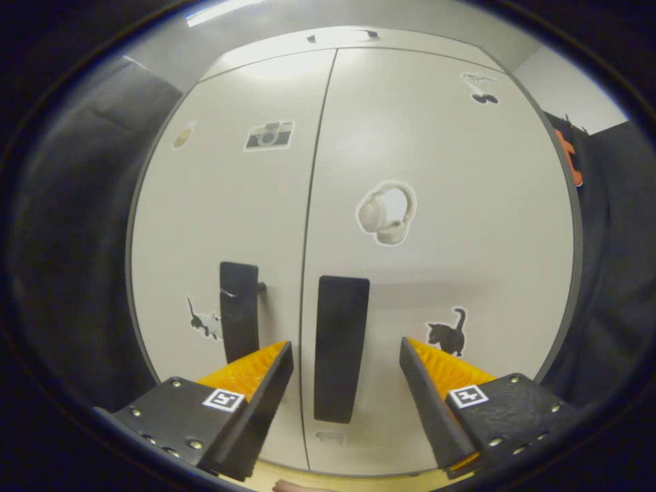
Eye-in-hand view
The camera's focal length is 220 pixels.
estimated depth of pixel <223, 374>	90mm
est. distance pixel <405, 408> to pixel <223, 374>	168mm
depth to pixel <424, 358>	107mm
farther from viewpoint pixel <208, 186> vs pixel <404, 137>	pixel <208, 186>
